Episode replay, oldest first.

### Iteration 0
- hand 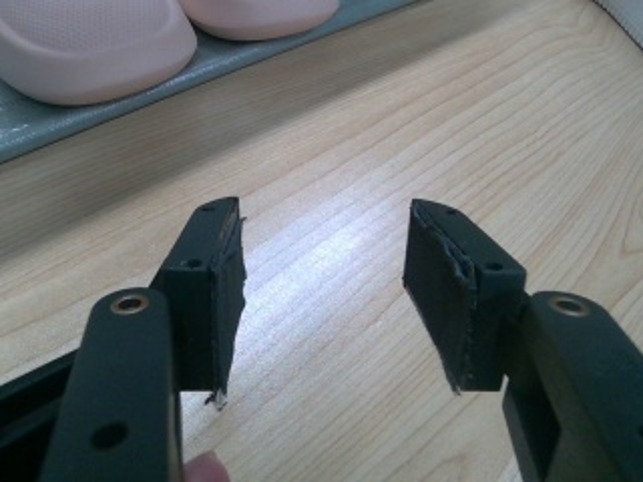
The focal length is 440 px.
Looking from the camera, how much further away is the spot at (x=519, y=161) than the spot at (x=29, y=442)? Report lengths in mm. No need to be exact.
184 millimeters
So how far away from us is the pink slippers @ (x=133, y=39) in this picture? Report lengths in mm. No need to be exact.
178 millimeters
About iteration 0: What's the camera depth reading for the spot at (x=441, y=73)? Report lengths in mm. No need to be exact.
272 millimeters

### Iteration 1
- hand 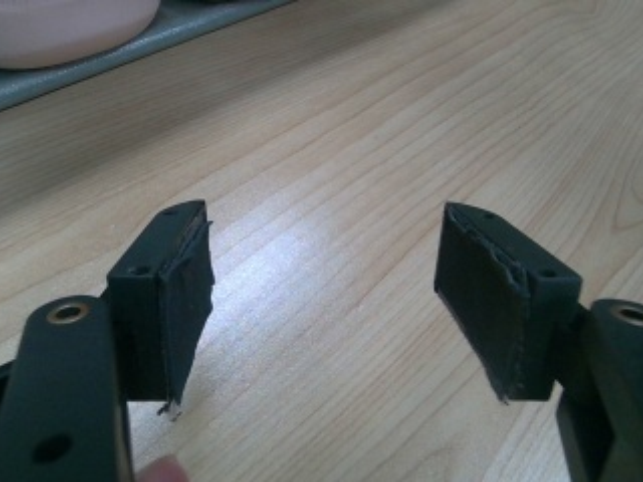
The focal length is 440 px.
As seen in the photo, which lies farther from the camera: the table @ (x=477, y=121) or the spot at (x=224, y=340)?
the table @ (x=477, y=121)
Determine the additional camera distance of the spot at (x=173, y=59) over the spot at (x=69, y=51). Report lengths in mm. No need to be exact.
41 millimeters
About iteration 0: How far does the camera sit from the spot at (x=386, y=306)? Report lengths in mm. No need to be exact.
178 millimeters
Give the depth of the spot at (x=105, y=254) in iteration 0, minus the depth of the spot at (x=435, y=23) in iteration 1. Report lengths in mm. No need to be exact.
-102 millimeters
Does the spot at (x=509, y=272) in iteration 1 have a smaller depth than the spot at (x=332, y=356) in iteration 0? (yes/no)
yes
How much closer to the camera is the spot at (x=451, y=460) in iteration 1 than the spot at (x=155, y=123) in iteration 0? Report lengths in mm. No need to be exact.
60 millimeters
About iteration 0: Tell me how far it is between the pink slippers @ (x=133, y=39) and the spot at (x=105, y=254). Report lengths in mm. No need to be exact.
91 millimeters
